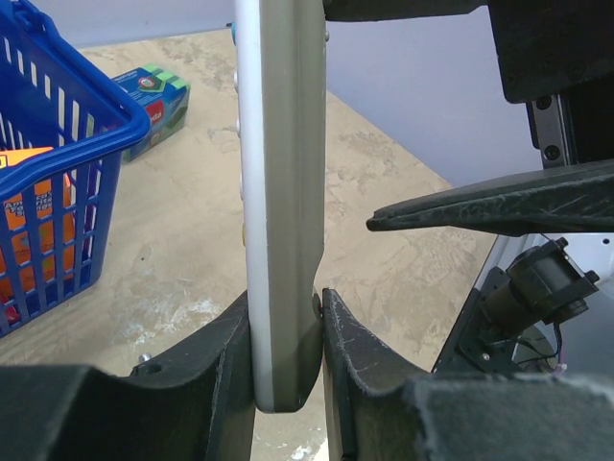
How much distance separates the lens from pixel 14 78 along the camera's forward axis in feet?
0.97

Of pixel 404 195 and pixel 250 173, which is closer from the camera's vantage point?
pixel 250 173

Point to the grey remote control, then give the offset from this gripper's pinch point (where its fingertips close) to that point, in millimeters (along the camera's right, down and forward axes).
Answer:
[278,192], offset (0, -35, -54)

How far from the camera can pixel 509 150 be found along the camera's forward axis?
0.68m

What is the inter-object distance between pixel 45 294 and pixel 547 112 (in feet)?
1.21

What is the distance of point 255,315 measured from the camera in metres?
0.10

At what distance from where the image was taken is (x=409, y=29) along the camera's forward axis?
687 millimetres

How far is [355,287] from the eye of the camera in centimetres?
48.8

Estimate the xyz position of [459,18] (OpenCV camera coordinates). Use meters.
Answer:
(0.250, -0.367, 0.633)

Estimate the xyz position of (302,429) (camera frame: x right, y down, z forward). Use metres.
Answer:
(-0.010, 0.187, 0.355)

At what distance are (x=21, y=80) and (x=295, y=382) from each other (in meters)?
0.33

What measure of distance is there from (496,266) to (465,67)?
0.35m

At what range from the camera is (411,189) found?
0.68 meters

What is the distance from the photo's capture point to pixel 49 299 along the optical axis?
12.71 inches

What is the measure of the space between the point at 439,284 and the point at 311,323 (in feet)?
1.57

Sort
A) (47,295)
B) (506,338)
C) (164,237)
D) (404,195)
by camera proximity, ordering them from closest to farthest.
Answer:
(47,295) → (164,237) → (506,338) → (404,195)

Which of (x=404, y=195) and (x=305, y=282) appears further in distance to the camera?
(x=404, y=195)

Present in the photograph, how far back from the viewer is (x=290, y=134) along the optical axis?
0.09 meters
